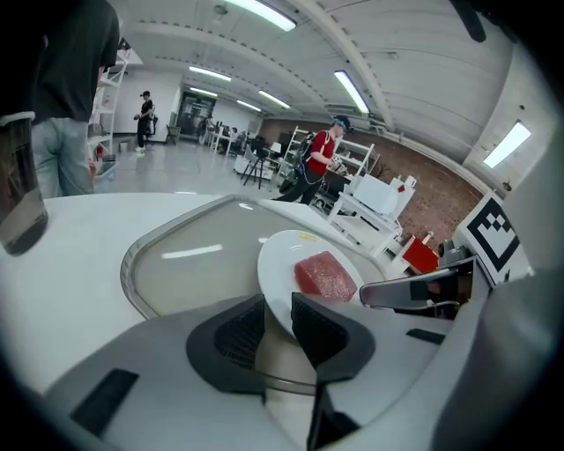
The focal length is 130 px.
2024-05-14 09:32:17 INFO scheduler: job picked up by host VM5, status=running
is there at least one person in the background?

Yes, more than one.

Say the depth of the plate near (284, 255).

approximately 6.6in

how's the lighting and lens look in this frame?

Bright overhead lights, strong fisheye distortion, dark corners.

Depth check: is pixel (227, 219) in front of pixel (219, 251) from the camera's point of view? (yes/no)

no

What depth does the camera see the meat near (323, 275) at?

approximately 5.5in

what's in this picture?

A gripper's dark fingertips reach toward a white plate with a piece of raw-looking red meat on a tray, with people and equipment in a large workshop-like room behind.

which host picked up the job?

The job was picked up by host VM5.

